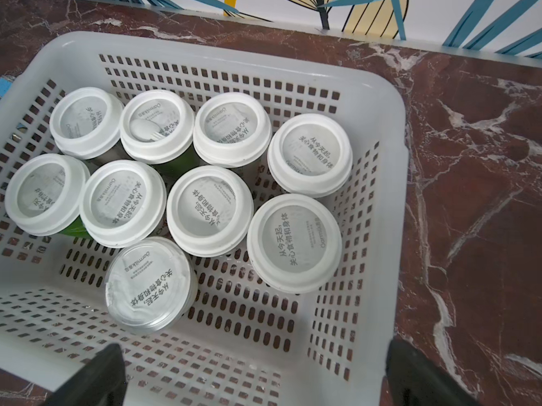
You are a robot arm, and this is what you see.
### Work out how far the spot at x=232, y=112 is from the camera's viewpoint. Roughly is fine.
Looks like 26 cm.

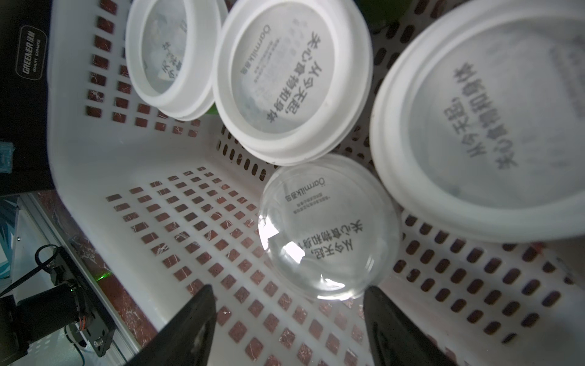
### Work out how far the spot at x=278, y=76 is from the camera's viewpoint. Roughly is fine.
Looks like 10 cm.

